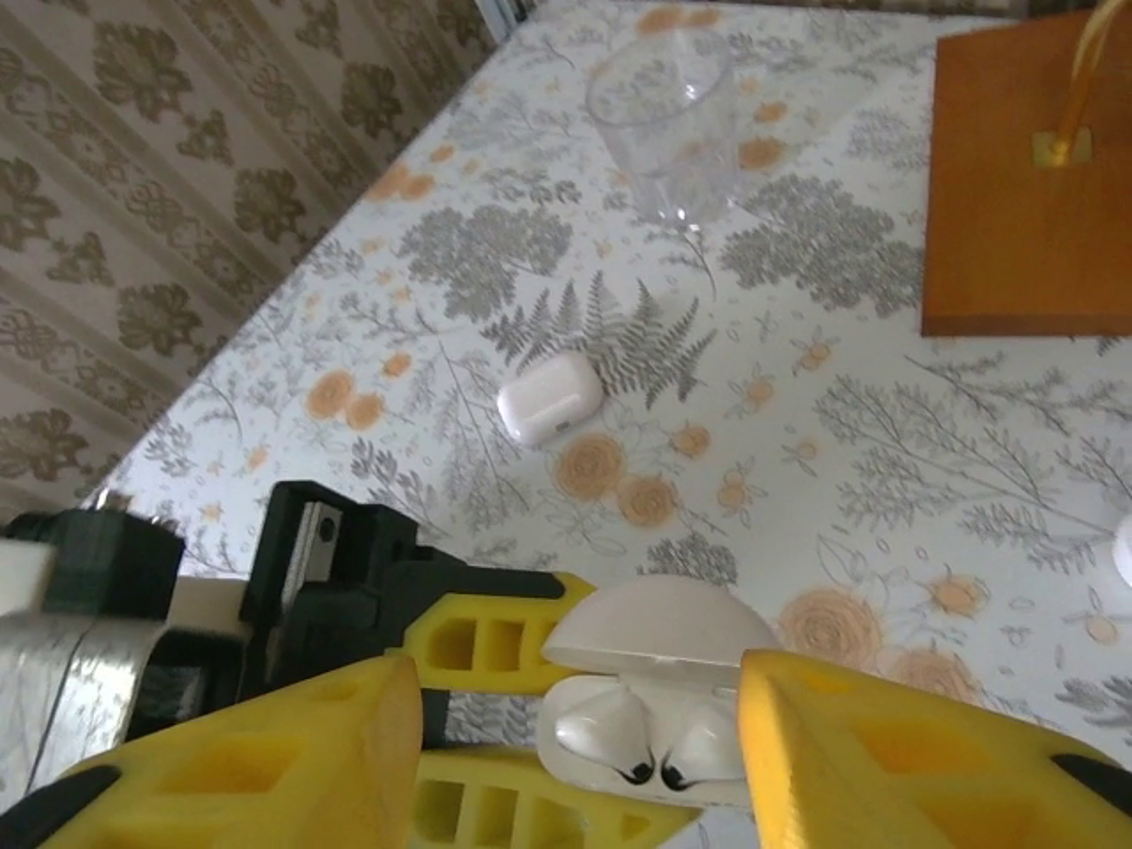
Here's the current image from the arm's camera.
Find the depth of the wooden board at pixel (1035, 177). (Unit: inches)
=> 13.6
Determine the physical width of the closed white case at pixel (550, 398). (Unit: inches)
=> 2.4
